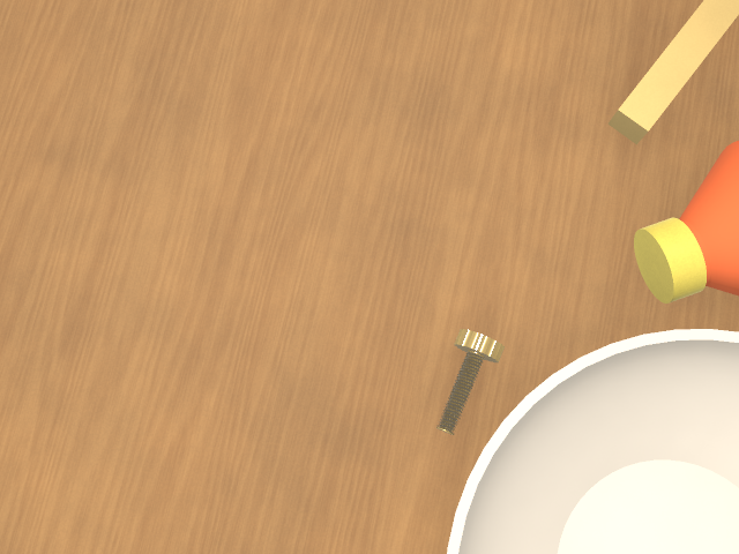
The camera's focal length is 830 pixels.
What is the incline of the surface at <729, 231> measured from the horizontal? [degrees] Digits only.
36
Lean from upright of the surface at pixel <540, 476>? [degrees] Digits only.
50
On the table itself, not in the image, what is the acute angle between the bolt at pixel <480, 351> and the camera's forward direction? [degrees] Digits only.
28
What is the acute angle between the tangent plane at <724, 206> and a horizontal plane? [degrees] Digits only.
46
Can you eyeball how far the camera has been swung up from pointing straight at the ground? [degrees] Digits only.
11
